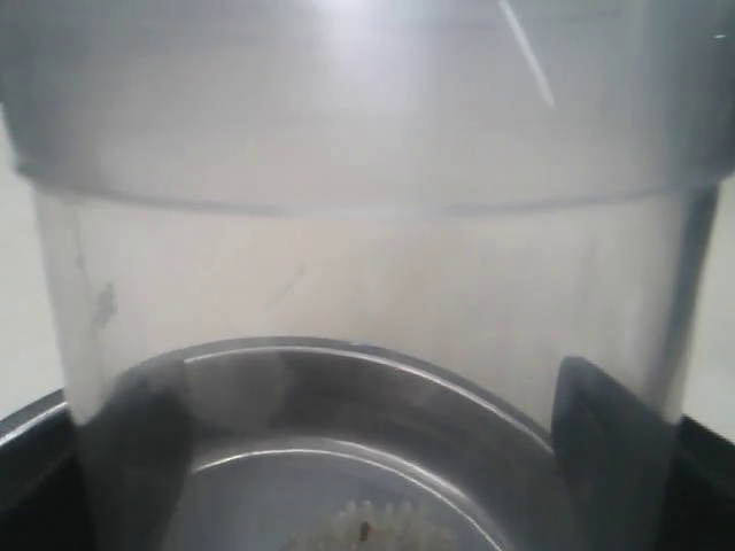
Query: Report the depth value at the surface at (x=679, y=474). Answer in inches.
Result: 3.0 inches
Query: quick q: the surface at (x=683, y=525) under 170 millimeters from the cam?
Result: yes
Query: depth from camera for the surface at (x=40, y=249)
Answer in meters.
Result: 0.298 meters
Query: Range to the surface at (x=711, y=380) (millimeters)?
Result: 304 millimeters
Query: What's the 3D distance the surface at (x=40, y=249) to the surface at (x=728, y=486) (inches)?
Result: 12.3 inches
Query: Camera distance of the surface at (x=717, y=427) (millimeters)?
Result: 275 millimeters
